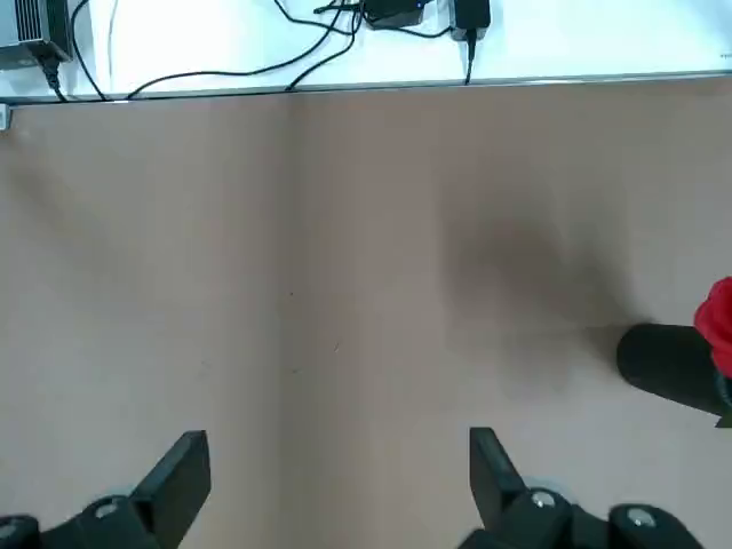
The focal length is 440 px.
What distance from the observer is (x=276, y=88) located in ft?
2.223

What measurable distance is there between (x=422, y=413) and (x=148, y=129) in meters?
0.587

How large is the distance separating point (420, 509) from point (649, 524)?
60.5 centimetres

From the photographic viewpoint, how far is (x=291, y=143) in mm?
661

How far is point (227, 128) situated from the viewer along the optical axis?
2.180 feet

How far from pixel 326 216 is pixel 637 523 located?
593 millimetres

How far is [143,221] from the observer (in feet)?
2.152

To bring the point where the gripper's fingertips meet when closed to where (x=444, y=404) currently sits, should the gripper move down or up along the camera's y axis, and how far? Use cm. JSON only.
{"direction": "down", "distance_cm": 12.8}

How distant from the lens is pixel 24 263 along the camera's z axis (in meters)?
0.653

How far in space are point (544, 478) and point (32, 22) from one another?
98.2cm

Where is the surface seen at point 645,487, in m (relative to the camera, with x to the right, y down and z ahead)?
(0.392, 0.298, 0.619)

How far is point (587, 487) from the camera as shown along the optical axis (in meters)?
0.620

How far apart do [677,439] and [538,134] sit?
0.483 metres

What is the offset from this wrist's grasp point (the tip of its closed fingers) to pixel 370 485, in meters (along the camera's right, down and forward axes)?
(0.012, 0.242, 0.469)

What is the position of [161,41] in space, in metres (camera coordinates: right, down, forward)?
(-0.318, -0.364, 0.680)

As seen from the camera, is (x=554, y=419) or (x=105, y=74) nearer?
(x=554, y=419)

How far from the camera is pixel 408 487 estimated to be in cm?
62.4

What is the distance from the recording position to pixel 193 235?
2.143ft

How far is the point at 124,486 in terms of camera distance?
24.74 inches

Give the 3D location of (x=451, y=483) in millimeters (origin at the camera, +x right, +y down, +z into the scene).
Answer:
(118, 293, 624)

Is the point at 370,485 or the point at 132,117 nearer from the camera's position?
the point at 370,485

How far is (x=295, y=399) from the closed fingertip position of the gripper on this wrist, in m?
0.503

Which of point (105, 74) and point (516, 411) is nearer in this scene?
point (516, 411)

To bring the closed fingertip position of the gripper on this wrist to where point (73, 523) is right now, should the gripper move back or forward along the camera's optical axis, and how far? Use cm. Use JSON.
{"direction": "back", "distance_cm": 6.3}

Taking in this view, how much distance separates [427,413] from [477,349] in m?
0.116
